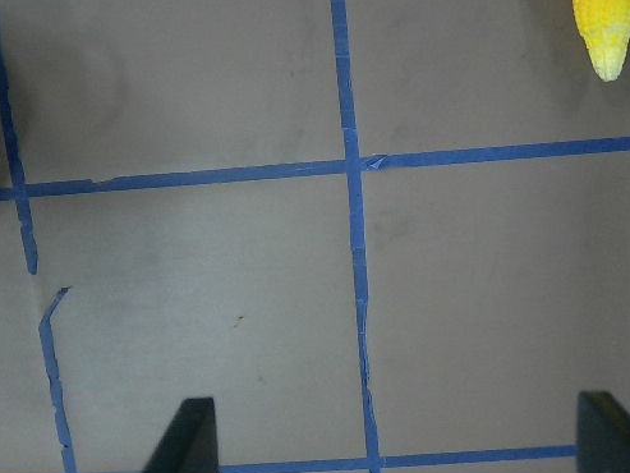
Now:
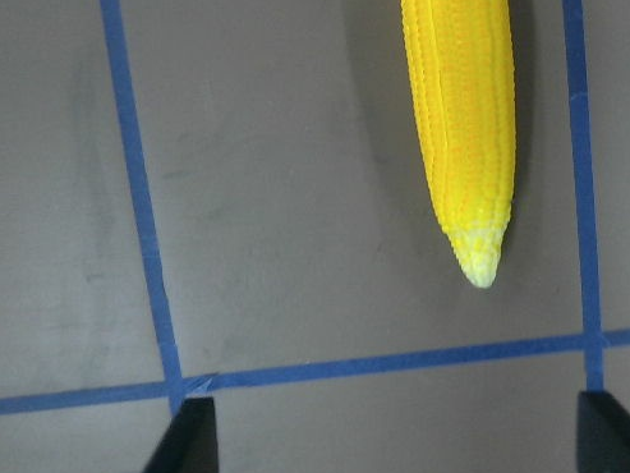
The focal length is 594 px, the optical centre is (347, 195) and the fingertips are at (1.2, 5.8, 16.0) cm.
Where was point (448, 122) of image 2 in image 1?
out of view
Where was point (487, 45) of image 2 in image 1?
out of view
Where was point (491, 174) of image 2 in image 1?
out of view
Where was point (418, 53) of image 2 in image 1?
out of view
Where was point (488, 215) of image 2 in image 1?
[624, 12]
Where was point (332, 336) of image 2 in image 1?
[480, 128]
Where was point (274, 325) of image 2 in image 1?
[435, 116]
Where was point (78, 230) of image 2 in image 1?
[288, 35]
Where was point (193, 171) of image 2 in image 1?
out of view
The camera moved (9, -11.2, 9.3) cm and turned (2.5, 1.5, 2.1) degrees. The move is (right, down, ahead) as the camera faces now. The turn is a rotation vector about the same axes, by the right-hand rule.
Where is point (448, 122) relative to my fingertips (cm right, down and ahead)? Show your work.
Match in image 1: out of view, so can't triangulate
Estimated depth ≈ 27.7 cm
Right of the camera = (x − centre x) × depth ÷ focal length = (448 − 347) × 27.7 ÷ 594 = 4.7 cm
Down from the camera = (y − centre y) × depth ÷ focal length = (122 − 195) × 27.7 ÷ 594 = -3.4 cm
Offset = (right, down, depth) − fingertips = (4.7, -3.4, 27.7) − (1.2, 5.8, 16.0) = (3.5, -9.2, 11.7) cm
Between the fingers? no
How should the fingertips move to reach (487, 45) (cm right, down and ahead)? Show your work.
Match in image 1: out of view, so can't triangulate
Estimated depth ≈ 27.0 cm
Right of the camera = (x − centre x) × depth ÷ focal length = (487 − 347) × 27.0 ÷ 594 = 6.4 cm
Down from the camera = (y − centre y) × depth ÷ focal length = (45 − 195) × 27.0 ÷ 594 = -6.8 cm
Offset = (right, down, depth) − fingertips = (6.4, -6.8, 27.0) − (1.2, 5.8, 16.0) = (5.2, -12.6, 11.0) cm
Between the fingers? no
